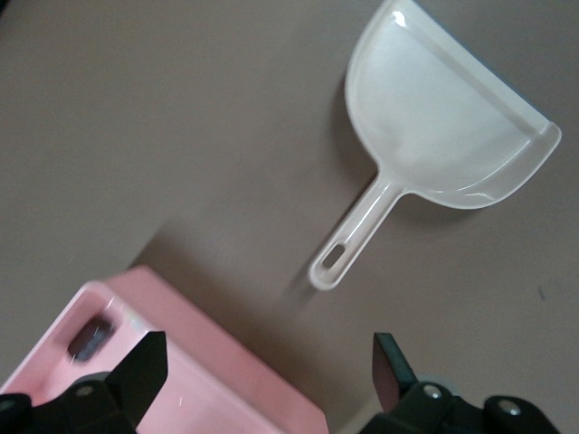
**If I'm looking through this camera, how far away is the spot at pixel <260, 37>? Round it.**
15 inches

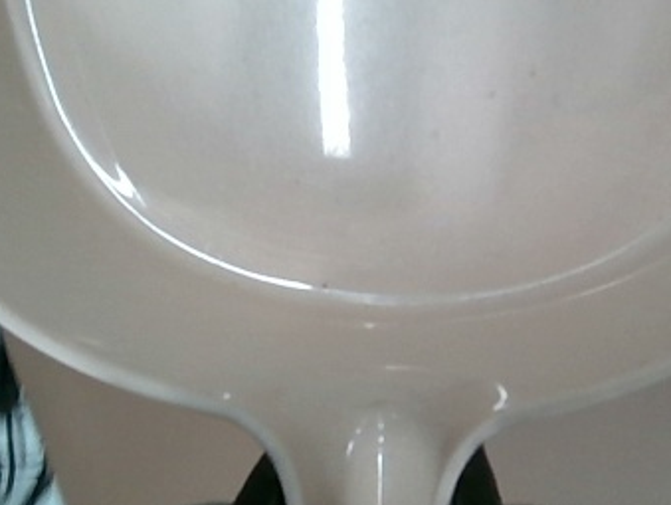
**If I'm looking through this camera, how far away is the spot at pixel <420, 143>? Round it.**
8 inches

